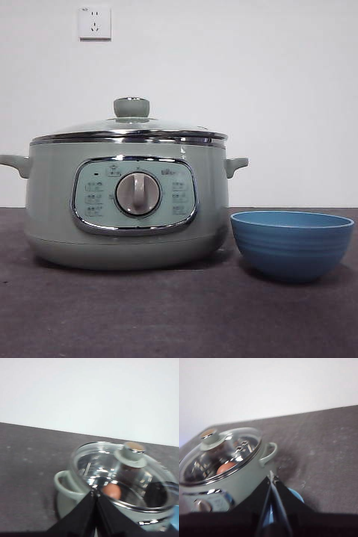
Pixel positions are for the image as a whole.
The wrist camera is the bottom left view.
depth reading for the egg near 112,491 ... 16 in
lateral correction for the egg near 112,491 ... right
